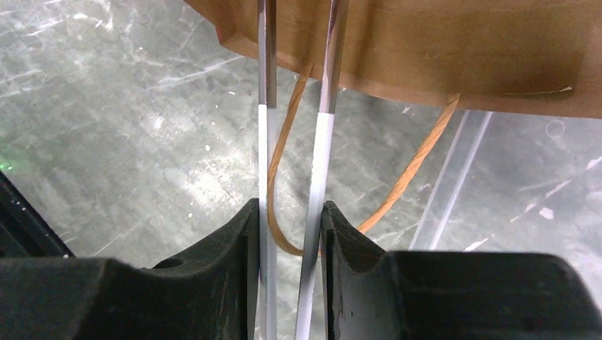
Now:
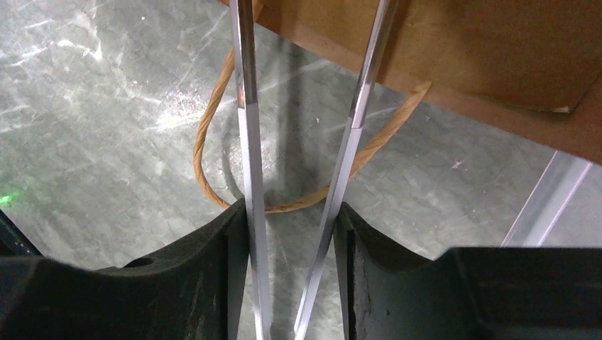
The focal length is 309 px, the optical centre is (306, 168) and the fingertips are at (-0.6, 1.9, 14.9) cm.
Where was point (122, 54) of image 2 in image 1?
[131, 25]
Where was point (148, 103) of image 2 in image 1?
[151, 66]
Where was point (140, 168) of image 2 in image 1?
[141, 123]
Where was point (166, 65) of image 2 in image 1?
[169, 34]
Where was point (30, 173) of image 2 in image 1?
[34, 132]
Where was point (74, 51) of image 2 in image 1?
[88, 23]
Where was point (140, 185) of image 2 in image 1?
[140, 139]
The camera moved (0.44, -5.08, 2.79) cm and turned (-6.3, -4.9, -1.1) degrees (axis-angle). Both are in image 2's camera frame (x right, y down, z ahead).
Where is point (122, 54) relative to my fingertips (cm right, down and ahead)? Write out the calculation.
Same point in image 1: (131, 25)
Lens distortion: small
Corrected for the turn = (131, 25) rotated by (6.3, 4.9, 1.1) degrees = (158, -14)
Disparity in y = -14 - 54 = -68 px
Pixels from centre = -14 - 168 = -182 px
Depth = (focal length × move down - pixels from centre × move ahead) / disparity = (309 × (-5.08) - (-182) × 2.79) / (-68) = (-1569.72 - (-507.78)) / (-68) = -1061.94 / (-68) = 15.6 cm
Right of the camera ≈ -9.4 cm
Down from the camera ≈ -5.9 cm
From the fingertips = (right, down, depth) - fingertips = (-9.4, -5.9, 15.6) - (-0.6, 1.9, 14.9) = (-8.8, -7.8, 0.7) cm
Between the fingers? no
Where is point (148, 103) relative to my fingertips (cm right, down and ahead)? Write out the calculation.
Same point in image 1: (151, 66)
Lens distortion: small
Corrected for the turn = (151, 66) rotated by (6.3, 4.9, 1.1) degrees = (179, 29)
Disparity in y = 29 - 103 = -74 px
Pixels from centre = 29 - 168 = -139 px
Depth = (focal length × move down - pixels from centre × move ahead) / disparity = (309 × (-5.08) - (-139) × 2.79) / (-74) = (-1569.72 - (-387.81)) / (-74) = -1181.91 / (-74) = 16.0 cm
Right of the camera = (x - centre x) × depth / focal length = (148 - 306) × 16.0 / 309 = -8.2 cm
Down from the camera = (y - centre y) × depth / focal length = (103 - 168) × 16.0 / 309 = -3.4 cm
From the fingertips = (right, down, depth) - fingertips = (-8.2, -3.4, 16.0) - (-0.6, 1.9, 14.9) = (-7.6, -5.3, 1.1) cm
Between the fingers? no
